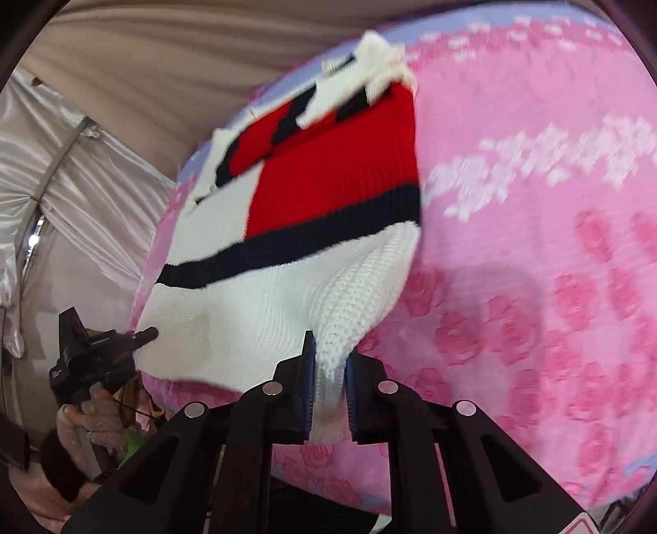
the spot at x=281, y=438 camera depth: 6.5cm.
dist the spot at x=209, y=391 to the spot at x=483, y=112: 39.1cm.
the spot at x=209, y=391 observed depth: 23.2cm.
